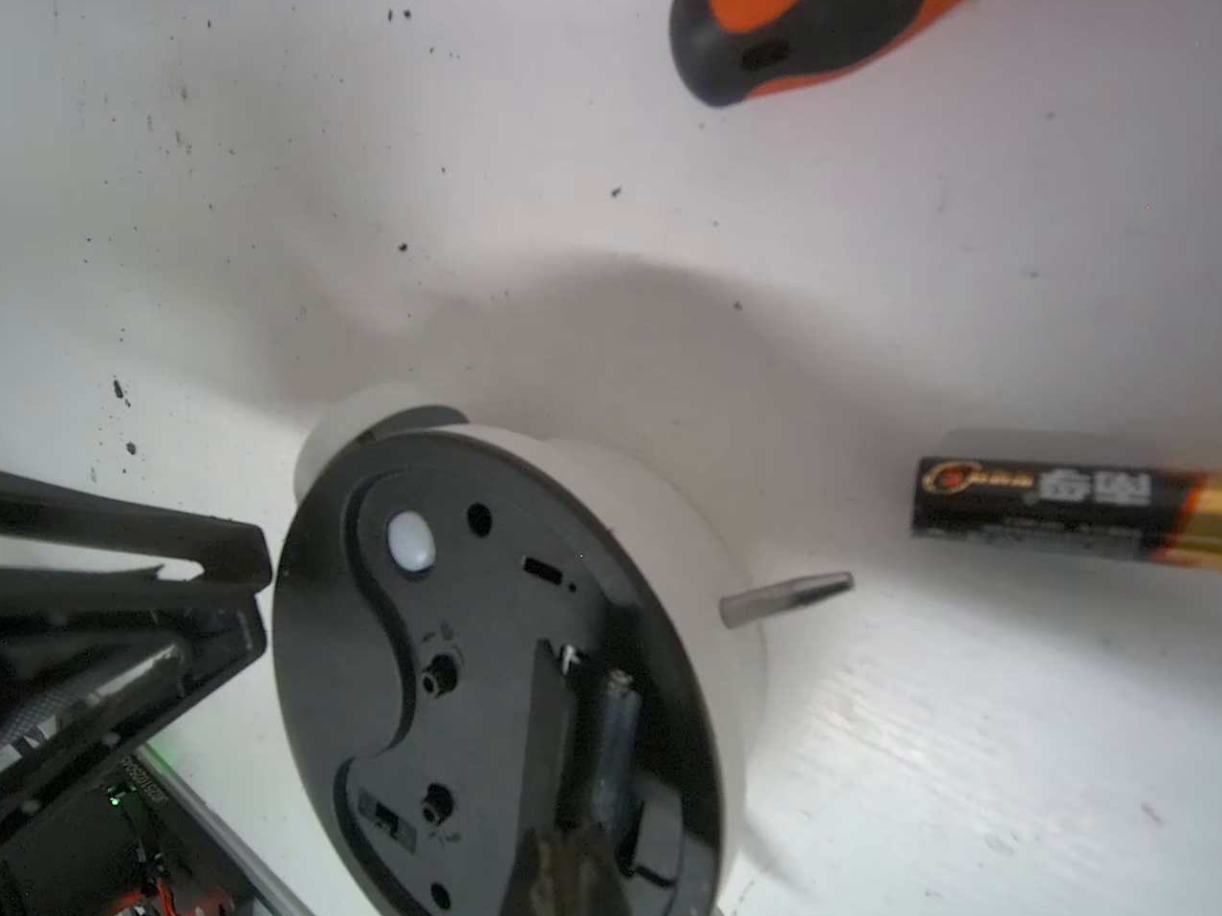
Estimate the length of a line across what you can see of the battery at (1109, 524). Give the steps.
Actual span ≈ 1.4 cm
Endpoints: (1107, 557), (1114, 466)
Apparent span = √((1114 - 1107)² + (557 - 466)²) = 91 px
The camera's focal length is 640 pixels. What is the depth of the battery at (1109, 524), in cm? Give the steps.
Distance = focal length × actual span / apparent span = 640 × 1.4 / 91 = 9.8 cm
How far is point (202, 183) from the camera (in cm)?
24.3
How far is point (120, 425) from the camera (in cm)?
31.3
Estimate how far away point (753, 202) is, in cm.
13.4
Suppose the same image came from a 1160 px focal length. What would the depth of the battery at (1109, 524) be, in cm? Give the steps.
Distance = focal length × actual span / apparent span = 1160 × 1.4 / 91 = 17.8 cm
